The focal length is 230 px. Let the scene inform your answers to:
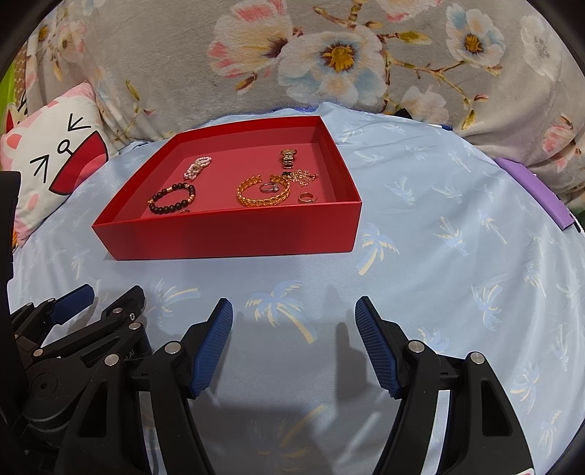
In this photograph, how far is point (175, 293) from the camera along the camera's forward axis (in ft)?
0.514

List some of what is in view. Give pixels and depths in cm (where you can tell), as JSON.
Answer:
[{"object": "tangled gold chain", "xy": [305, 177]}, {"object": "black bead bracelet", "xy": [172, 199]}, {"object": "gold chain bracelet", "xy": [261, 194]}, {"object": "cat-face pillow", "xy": [48, 157]}, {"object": "grey floral blanket", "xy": [329, 66], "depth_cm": 33.9}, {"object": "gold watch", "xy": [288, 157], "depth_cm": 28.0}]

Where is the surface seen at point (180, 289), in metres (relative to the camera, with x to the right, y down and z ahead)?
(-0.089, 0.034, 0.160)

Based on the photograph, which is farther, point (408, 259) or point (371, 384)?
point (408, 259)

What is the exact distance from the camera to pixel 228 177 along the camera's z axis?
0.914 ft

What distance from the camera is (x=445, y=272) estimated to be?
0.515ft

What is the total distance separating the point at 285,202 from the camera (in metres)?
0.232

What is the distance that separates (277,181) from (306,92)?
285mm

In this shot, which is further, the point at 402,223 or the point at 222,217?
the point at 402,223

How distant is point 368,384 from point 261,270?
11.1 centimetres

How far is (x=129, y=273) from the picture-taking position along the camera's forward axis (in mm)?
171

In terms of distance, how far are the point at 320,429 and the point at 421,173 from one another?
0.312 meters

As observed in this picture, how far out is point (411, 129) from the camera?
1.077 feet

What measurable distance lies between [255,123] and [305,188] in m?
0.160

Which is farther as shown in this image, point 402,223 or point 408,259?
point 402,223

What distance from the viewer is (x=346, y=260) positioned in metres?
0.175

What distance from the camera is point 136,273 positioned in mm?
172

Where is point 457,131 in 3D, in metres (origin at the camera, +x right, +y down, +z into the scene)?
(0.385, -0.268, 0.377)
